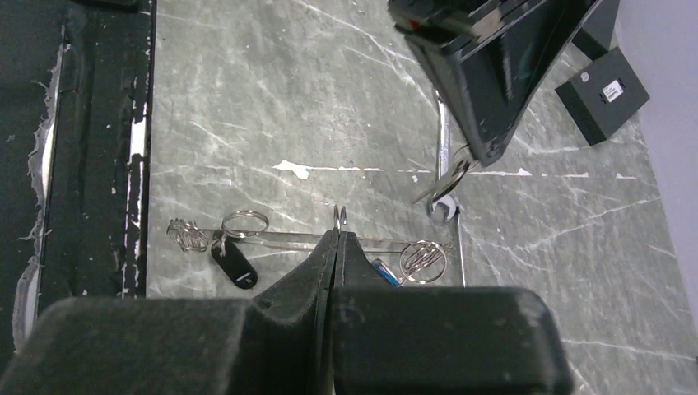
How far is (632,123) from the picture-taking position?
0.57 meters

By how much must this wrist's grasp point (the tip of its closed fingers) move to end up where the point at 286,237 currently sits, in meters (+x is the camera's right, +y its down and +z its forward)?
(-0.057, 0.019, 0.175)

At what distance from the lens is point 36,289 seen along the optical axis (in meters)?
0.25

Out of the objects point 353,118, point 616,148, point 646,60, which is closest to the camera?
point 353,118

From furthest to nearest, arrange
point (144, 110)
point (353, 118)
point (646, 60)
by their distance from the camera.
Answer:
point (646, 60) → point (353, 118) → point (144, 110)

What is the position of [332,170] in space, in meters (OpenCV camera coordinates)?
(-0.023, -0.025, 0.356)

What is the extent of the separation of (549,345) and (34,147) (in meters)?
0.35

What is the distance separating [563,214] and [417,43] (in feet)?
1.33

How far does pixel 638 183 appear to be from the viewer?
1.790 ft

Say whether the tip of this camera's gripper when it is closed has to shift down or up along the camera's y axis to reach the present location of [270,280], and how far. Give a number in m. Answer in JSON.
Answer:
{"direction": "down", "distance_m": 0.055}

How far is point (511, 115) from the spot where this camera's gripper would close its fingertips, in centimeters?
10.8

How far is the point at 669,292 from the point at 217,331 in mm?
684

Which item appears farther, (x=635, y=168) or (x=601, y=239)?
(x=635, y=168)

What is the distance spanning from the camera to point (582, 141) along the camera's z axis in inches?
20.33

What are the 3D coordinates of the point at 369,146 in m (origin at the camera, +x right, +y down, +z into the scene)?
(0.015, -0.053, 0.379)

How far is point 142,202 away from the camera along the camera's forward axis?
28.7cm

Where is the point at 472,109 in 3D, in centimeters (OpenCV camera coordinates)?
(5.3, -3.9, 16.2)

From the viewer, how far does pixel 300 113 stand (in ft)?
1.17

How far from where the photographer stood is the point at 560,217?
0.46 meters

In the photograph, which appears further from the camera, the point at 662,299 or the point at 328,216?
the point at 662,299

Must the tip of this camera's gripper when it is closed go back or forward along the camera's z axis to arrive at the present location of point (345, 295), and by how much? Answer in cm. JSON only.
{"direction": "back", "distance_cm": 11.4}

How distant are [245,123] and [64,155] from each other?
141mm

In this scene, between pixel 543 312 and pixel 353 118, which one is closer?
pixel 543 312

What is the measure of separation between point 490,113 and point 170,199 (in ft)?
0.84

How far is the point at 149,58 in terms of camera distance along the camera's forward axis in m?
0.31

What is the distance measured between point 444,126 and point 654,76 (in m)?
0.42

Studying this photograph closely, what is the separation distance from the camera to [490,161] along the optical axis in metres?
0.20
